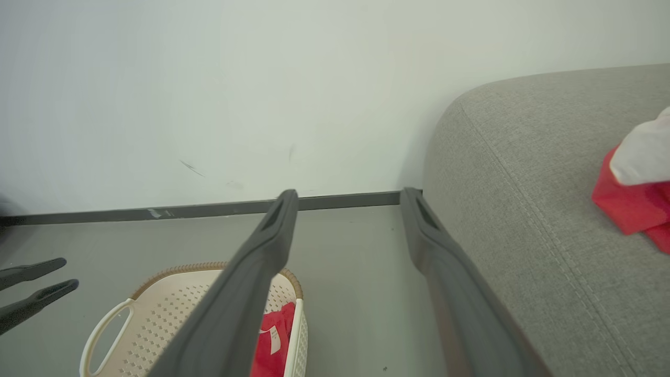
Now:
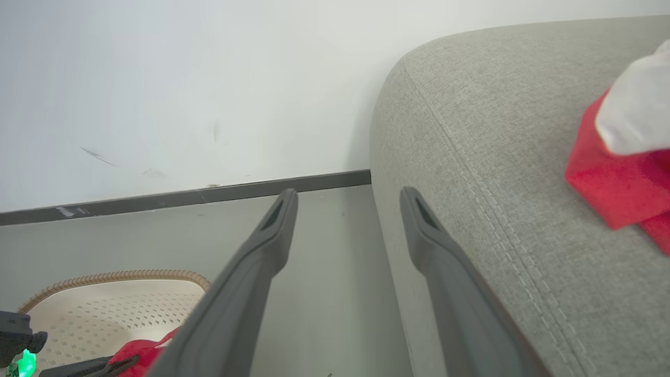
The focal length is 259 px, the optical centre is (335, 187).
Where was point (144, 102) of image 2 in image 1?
[238, 127]
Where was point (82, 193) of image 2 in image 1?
[171, 198]
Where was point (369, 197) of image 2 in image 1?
hidden
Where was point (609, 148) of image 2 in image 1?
[618, 181]
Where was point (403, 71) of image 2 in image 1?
[461, 111]
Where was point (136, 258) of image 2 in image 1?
[214, 256]
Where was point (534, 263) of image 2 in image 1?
[570, 256]
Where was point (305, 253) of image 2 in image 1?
[360, 261]
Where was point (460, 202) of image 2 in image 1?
[515, 216]
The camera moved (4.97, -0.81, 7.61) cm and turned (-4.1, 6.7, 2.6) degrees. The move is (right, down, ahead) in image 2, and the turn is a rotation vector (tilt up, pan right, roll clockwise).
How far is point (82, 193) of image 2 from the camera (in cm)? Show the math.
Match in image 1: (171, 198)
Lens distortion: too large to triangulate
Estimated depth ≈ 55.8 cm
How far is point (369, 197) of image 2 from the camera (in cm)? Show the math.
Match in image 1: hidden, so can't triangulate
Estimated depth ≈ 57.2 cm
